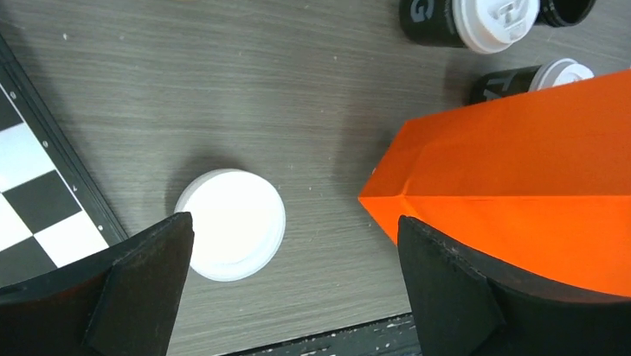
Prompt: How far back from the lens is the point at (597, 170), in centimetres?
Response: 20.7 centimetres.

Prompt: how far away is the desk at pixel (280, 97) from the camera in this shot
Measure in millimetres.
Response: 345 millimetres.

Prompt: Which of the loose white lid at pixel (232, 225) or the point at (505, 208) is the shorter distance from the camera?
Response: The point at (505, 208).

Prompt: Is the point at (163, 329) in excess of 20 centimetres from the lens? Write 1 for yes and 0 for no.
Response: 0

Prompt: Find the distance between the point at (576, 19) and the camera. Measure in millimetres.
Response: 372 millimetres.

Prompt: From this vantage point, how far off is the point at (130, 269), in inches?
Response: 3.7 inches.

